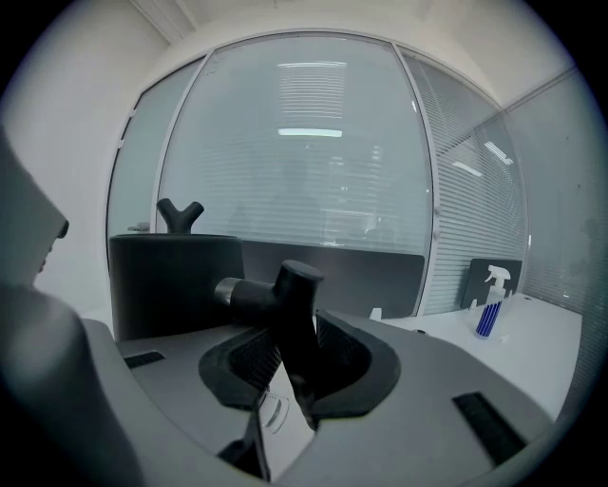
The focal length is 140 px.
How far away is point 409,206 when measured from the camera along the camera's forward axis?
450 millimetres

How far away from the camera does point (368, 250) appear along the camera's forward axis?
1.557ft

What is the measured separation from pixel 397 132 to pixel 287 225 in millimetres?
578

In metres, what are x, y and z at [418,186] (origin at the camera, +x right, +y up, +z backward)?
(0.438, 0.208, -0.440)

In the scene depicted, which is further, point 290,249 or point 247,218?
point 247,218

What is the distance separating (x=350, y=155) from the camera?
0.456 m

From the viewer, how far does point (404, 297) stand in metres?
0.438

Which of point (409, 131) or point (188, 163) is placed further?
point (188, 163)

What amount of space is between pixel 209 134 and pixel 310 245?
663 mm

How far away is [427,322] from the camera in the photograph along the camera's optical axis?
40.6 centimetres

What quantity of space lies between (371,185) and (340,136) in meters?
0.215

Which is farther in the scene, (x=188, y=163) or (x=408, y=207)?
(x=188, y=163)

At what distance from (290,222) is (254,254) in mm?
164

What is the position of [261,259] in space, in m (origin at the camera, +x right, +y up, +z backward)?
(-0.138, -0.059, -0.465)

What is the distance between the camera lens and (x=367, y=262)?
440 mm

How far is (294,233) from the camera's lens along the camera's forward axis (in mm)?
490

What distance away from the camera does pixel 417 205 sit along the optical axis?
0.446 metres

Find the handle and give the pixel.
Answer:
[296, 319]
